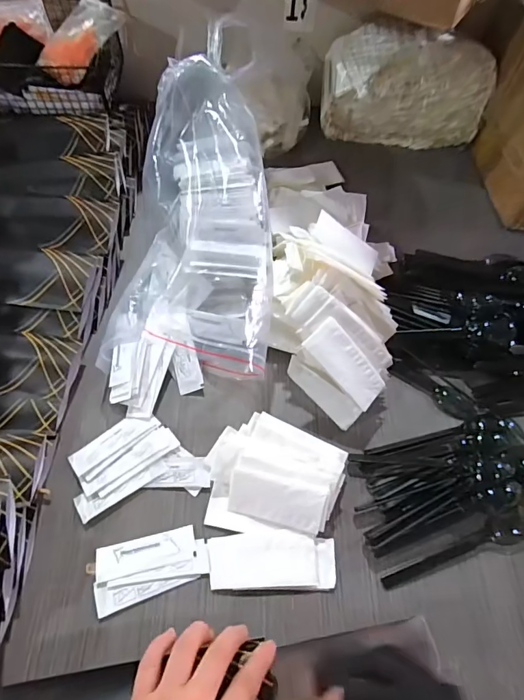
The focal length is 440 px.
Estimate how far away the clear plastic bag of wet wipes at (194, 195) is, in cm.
49.7
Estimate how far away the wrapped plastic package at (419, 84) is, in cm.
71.0
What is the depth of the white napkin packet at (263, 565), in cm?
42.0
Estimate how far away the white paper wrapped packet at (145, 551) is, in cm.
41.7
